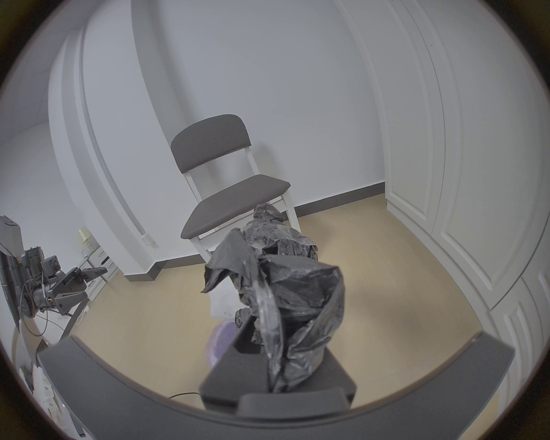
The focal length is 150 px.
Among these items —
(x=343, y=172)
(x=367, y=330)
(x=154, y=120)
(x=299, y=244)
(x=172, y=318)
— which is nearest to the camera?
(x=299, y=244)

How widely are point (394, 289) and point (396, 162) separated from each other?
580mm

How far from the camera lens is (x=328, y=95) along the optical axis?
26.66 inches

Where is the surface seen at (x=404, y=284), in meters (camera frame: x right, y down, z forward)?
(0.503, 0.250, 0.431)

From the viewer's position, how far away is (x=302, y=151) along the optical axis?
0.869 metres

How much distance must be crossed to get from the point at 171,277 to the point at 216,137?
1.048 meters

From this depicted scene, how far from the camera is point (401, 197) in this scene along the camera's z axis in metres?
0.614

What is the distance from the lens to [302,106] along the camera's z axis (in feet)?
2.384

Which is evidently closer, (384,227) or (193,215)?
(193,215)

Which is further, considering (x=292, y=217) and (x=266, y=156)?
(x=266, y=156)

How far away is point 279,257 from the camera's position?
67mm

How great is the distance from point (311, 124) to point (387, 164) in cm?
49.0

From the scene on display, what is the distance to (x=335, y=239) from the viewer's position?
79.0 cm

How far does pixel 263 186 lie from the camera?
20.17 inches

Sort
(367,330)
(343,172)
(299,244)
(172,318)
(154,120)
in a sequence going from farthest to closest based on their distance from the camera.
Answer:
(343,172)
(172,318)
(154,120)
(367,330)
(299,244)

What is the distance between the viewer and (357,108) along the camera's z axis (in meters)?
0.695

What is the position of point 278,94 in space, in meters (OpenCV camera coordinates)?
(0.022, -0.723, 0.693)

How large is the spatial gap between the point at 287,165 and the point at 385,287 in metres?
0.840

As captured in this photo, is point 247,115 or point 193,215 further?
point 247,115

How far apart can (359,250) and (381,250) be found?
110 millimetres

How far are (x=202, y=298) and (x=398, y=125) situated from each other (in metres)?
1.291

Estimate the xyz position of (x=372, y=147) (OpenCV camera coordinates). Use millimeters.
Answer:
(643, -480, 811)

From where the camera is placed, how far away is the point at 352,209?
0.956 meters
